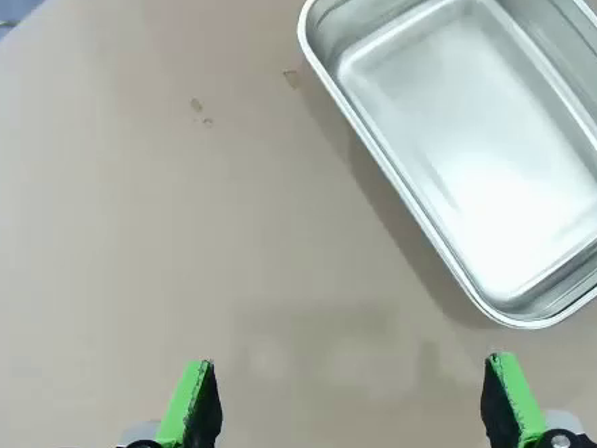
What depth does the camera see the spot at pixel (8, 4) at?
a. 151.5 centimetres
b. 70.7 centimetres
a. 151.5 centimetres
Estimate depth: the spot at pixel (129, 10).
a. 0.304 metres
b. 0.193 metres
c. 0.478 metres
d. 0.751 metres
a. 0.304 metres
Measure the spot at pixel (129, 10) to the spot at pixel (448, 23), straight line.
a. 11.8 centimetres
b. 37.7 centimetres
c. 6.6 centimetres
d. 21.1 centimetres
d. 21.1 centimetres
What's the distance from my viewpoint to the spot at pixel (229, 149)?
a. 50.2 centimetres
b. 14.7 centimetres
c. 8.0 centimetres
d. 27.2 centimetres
d. 27.2 centimetres
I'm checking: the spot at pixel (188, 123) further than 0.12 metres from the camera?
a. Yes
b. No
a. Yes
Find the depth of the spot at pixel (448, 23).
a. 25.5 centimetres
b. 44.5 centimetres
a. 25.5 centimetres
